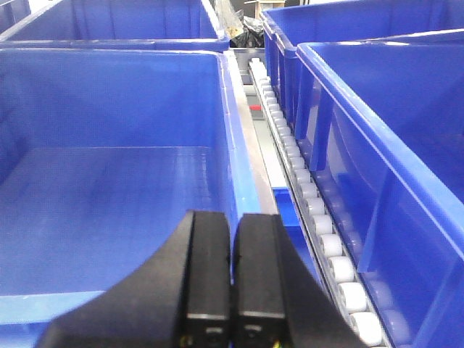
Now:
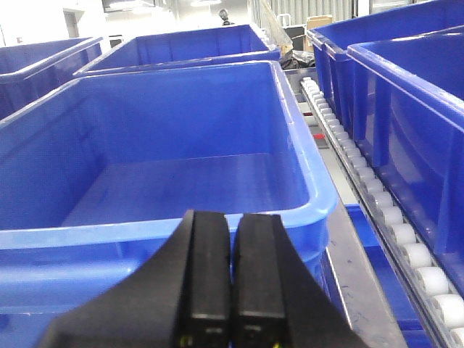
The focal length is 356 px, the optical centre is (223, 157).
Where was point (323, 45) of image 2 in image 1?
[274, 35]
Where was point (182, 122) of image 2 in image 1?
[119, 109]
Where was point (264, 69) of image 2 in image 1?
[211, 61]
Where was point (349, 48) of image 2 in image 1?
[298, 47]
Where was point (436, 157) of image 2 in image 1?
[368, 183]
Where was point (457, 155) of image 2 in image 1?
[389, 189]
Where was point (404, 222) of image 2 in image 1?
[333, 232]
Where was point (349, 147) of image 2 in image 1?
[290, 145]
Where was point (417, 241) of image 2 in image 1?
[343, 254]
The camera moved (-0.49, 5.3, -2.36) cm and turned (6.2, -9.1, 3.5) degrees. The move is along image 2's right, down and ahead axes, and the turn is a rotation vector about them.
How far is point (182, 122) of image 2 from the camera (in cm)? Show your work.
In image 1: (119, 109)
Lens distortion: small
Without the rotation = (119, 109) rotated by (-6.2, 9.1, -3.5) degrees = (177, 153)
Parallax in y = 153 − 122 = 31 px
Pixels from centre = 153 − 157 = -4 px
Depth = (focal length × move down − pixels from centre × move ahead) / parallax = (356 × 5.3 − (-4) × (-2.36)) / 31 = (1886.8 − 9.44) / 31 = 1877.36 / 31 = 60.6 cm
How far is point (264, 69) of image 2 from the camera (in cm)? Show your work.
In image 1: (211, 61)
Lens distortion: small
Without the rotation = (211, 61) rotated by (-6.2, 9.1, -3.5) degrees = (263, 100)
Parallax in y = 100 − 69 = 31 px
Pixels from centre = 100 − 157 = -57 px
Depth = (focal length × move down − pixels from centre × move ahead) / parallax = (356 × 5.3 − (-57) × (-2.36)) / 31 = (1886.8 − 134.52) / 31 = 1752.28 / 31 = 56.5 cm
